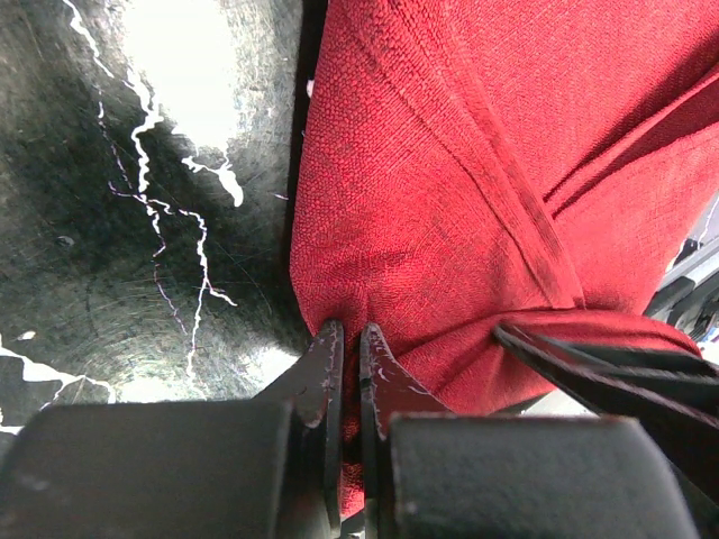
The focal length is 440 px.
Tell me which of the spot at pixel column 26, row 339 and the napkin near column 449, row 202 is more distant from the lens. The napkin near column 449, row 202 lies farther out.
How far does the spot at pixel column 483, row 139 lie from the point of view of this shot? In cm, please. Around 14.6 centimeters.
Is the spot at pixel column 434, row 64 or the spot at pixel column 143, row 32 the nearer one? The spot at pixel column 143, row 32 is in front.
Where along the depth axis is the spot at pixel column 240, row 300, counting from the camera? In cm, please. The camera is 13.1 centimeters from the spot at pixel column 240, row 300.
How far back from the lens is the spot at pixel column 473, row 280? In cm, please. 17.8 centimeters from the camera.
Tell me the distance between the spot at pixel column 434, row 64 and the napkin near column 449, row 202. In cm, please. Roughly 4.7 centimeters.
From the camera, how far is the spot at pixel column 664, row 93? In cm, please. It's 18.8 centimeters away.
